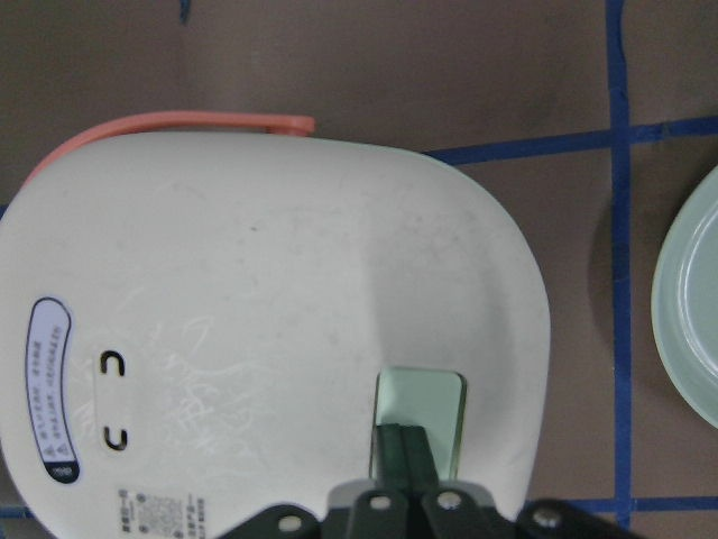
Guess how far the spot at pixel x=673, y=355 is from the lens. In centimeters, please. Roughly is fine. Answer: 30 centimeters, roughly.
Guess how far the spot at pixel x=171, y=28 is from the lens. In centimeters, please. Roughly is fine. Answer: 32 centimeters, roughly.
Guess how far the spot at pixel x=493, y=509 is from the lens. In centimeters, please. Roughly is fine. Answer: 12 centimeters, roughly.
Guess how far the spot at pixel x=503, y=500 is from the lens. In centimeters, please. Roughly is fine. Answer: 16 centimeters, roughly.
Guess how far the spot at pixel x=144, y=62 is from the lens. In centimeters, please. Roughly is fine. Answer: 32 centimeters, roughly.
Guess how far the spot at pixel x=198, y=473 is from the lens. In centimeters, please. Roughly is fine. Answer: 16 centimeters, roughly.
